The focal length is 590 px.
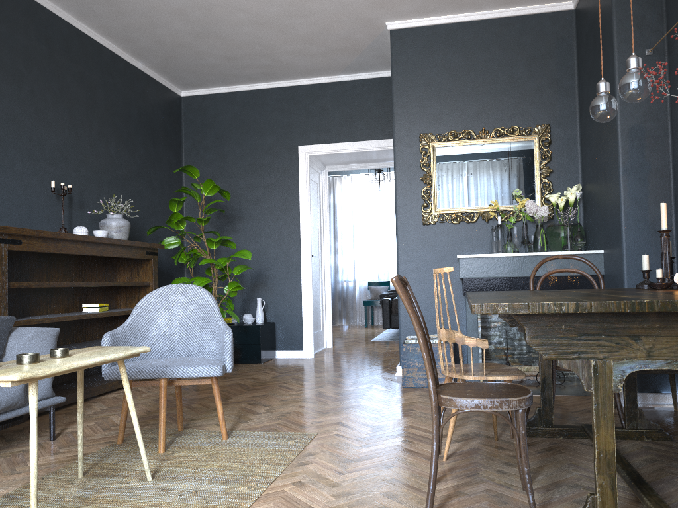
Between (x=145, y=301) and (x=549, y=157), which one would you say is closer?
(x=145, y=301)

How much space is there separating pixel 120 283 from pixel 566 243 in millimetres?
3426

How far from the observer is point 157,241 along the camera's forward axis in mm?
6008

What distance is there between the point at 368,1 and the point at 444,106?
1038 mm

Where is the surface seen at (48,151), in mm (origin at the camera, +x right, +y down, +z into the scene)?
(-2200, -846, 4449)

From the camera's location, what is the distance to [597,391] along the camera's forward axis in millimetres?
1738

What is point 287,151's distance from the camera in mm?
6378

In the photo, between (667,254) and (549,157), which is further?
(549,157)

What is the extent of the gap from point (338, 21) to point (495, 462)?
12.6 feet

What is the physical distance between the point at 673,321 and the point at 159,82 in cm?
569

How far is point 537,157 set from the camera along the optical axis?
4.73 m

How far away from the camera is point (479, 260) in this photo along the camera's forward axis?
13.9ft

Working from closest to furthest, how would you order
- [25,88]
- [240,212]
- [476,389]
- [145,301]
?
[476,389] → [145,301] → [25,88] → [240,212]

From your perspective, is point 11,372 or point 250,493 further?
point 250,493

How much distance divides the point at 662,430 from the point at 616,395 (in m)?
0.25

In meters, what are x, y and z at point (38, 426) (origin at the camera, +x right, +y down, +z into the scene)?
(-1.75, 0.95, 3.43)

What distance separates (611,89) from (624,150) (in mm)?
429

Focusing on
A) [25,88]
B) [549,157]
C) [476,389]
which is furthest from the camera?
[549,157]

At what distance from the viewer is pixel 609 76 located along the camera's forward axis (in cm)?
376

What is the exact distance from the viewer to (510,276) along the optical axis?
13.8 ft

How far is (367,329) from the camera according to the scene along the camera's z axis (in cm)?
972

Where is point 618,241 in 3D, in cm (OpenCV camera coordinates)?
(175, -14, 367)

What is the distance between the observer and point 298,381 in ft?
15.6
